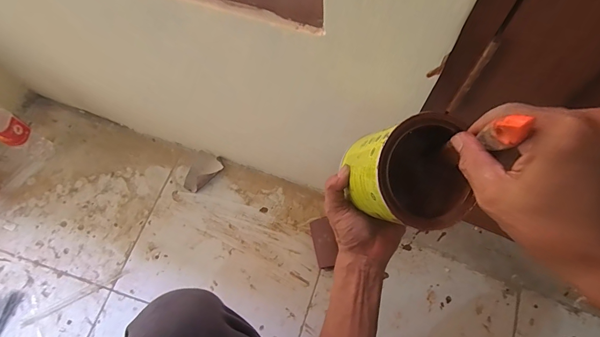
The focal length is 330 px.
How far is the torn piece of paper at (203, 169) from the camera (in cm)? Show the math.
Edges: (211, 153), (191, 192)
True size ≈ 10.4 cm
Size in pixels = sqrt((211 - 191)^2 + (192 - 153)^2) = 44 px
Distance from the camera = focal length * true size / size in pixels = 330 * 10.4 / 44 = 78.0 cm
